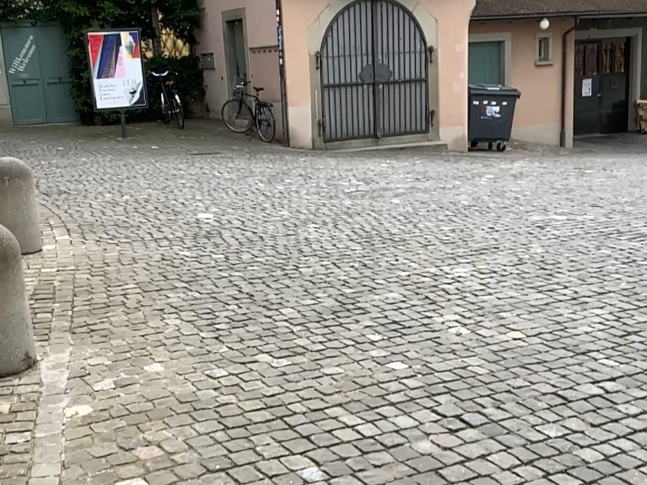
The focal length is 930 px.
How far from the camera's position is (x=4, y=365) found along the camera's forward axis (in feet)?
13.7

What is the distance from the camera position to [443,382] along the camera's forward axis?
405 centimetres

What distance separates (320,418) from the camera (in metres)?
3.65

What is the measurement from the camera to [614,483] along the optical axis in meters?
3.14

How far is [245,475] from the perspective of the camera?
3.15 meters

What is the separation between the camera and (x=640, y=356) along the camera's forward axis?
4.45 metres

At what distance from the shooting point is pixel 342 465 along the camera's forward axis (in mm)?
3222

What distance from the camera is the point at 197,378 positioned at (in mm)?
4080

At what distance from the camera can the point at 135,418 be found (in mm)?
3643
